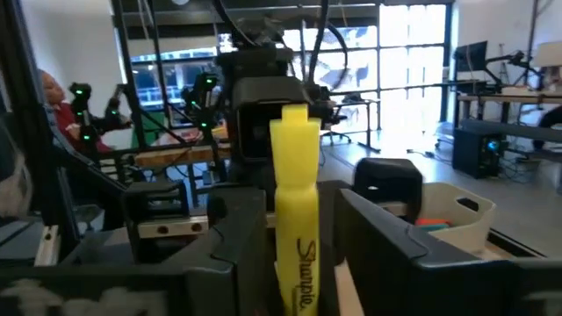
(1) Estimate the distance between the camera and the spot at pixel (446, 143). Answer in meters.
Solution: about 3.98 m
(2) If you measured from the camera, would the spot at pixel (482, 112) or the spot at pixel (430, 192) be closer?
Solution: the spot at pixel (430, 192)
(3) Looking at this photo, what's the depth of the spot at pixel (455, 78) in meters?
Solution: about 3.73 m
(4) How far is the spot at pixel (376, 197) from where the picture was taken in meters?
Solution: about 0.19 m
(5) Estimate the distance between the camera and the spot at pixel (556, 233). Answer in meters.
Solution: about 1.92 m
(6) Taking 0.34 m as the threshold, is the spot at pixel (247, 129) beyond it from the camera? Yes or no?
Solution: no
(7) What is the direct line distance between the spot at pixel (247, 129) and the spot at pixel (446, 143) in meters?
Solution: about 4.47 m
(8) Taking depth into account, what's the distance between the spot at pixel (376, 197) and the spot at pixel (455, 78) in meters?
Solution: about 4.33 m
